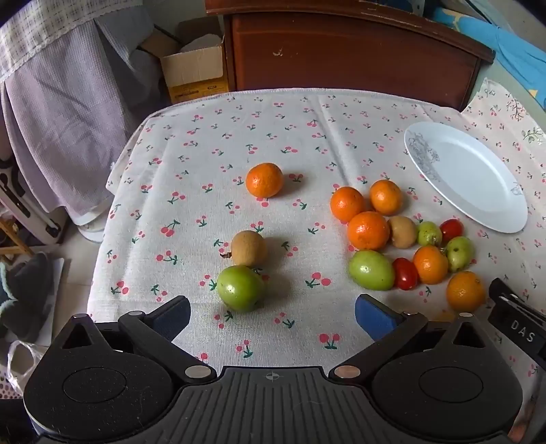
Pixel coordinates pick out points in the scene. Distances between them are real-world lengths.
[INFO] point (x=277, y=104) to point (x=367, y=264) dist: 27 cm
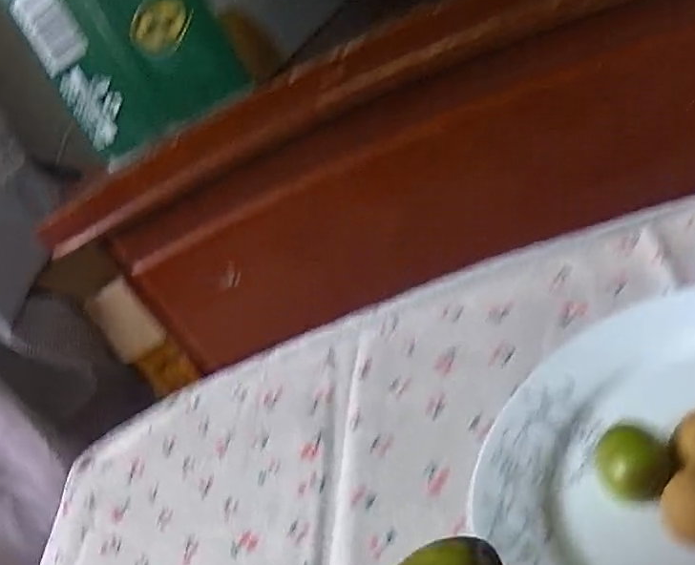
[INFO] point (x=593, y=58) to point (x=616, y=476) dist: 22 cm
